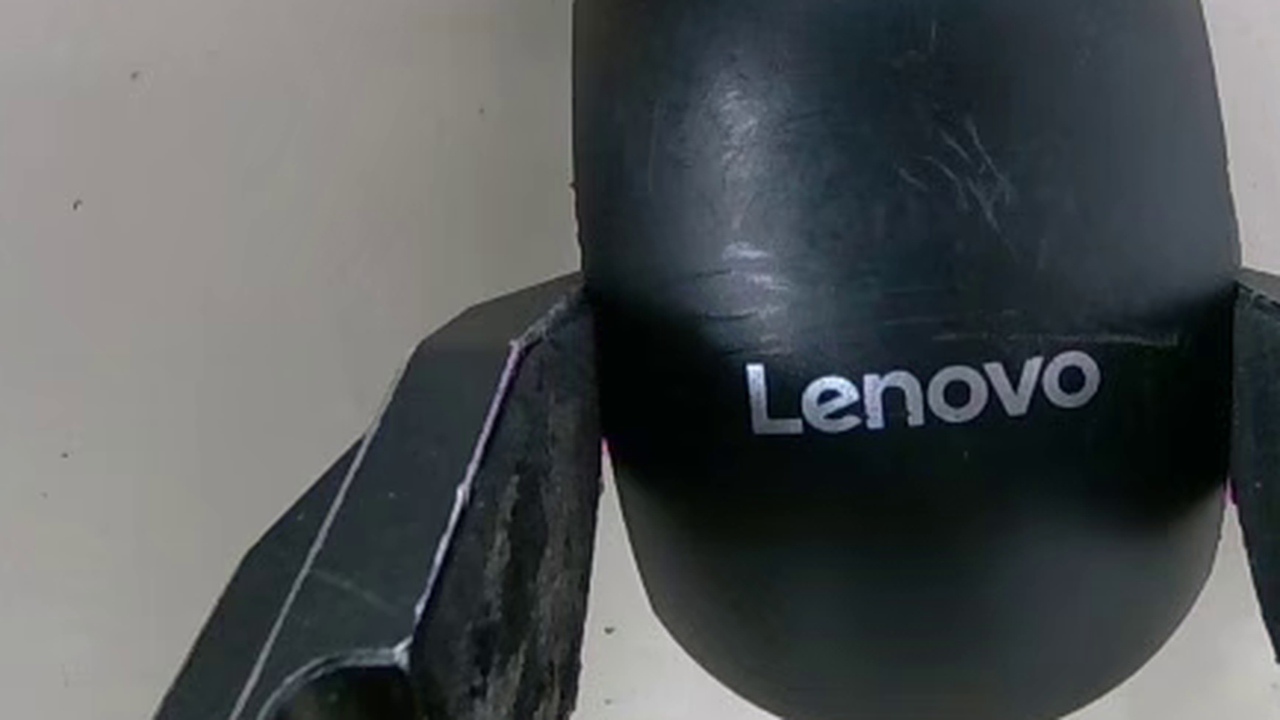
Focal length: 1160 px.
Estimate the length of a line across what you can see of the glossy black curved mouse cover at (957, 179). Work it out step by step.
Actual span ≈ 5.3 cm
Opposite edges: (581, 230), (1221, 145)
Span in the image = √((1221 - 581)² + (230 - 145)²) = 646 px
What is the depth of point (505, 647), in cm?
6.5
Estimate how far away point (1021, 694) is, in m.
0.09
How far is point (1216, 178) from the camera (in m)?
0.09
